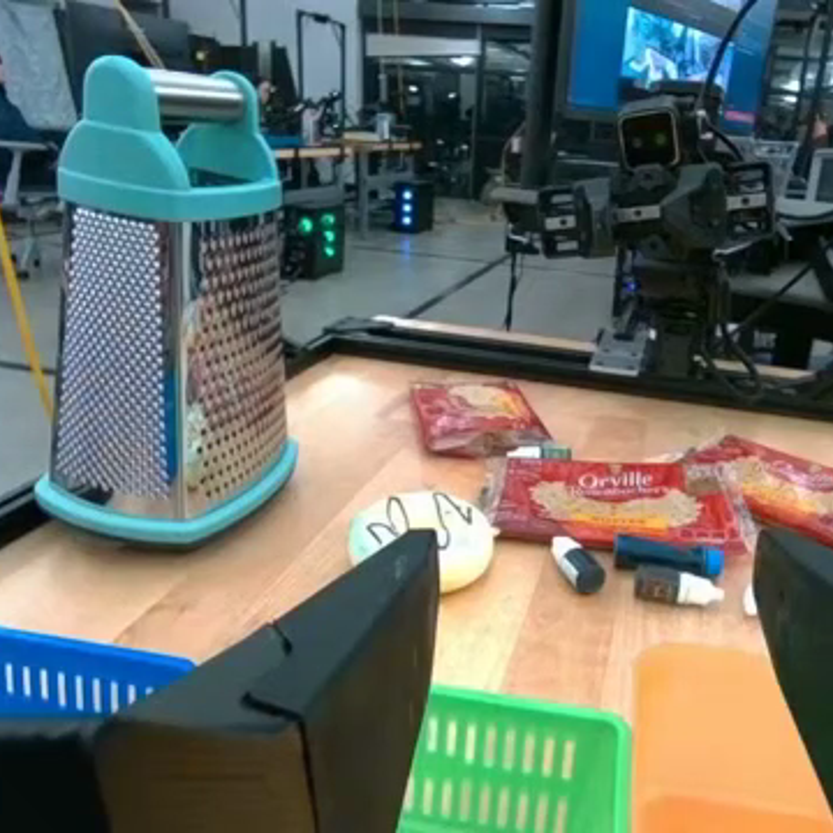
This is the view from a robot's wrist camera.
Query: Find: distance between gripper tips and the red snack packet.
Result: 0.411 m
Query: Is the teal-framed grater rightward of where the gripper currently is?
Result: no
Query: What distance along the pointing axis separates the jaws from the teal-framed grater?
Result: 0.284 m
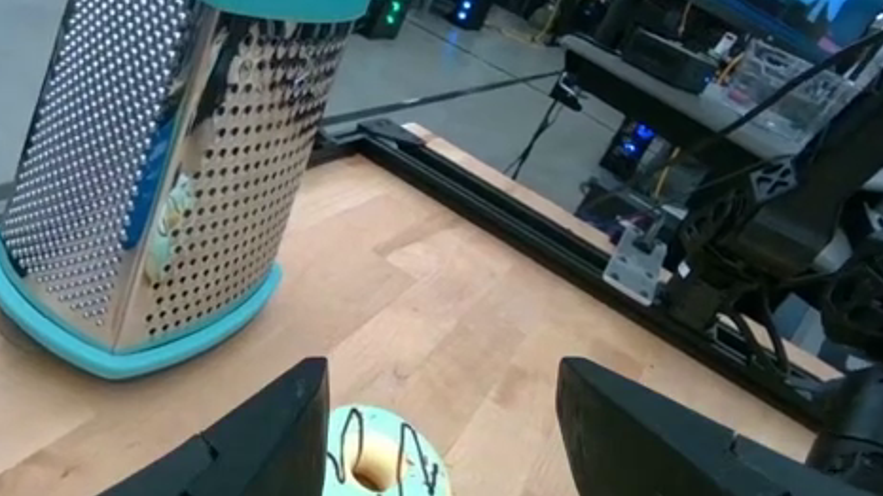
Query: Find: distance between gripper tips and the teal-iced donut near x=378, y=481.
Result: 0.197 m
